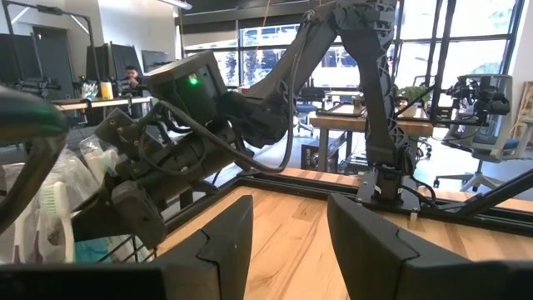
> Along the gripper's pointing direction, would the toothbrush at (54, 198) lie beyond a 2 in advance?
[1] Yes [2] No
[1]
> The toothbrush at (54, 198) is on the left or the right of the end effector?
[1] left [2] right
[1]
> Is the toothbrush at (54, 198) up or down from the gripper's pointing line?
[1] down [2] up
[1]
